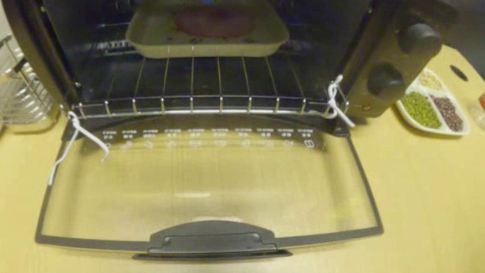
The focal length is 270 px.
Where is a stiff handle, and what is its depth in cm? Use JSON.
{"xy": [213, 238], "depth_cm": 19.4}
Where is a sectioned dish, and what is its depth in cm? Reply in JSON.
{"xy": [433, 106], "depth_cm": 29.2}
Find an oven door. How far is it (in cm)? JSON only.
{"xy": [209, 189], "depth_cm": 23.6}
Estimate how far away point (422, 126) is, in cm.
26.9
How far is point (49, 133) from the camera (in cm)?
26.3
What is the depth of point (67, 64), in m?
0.19
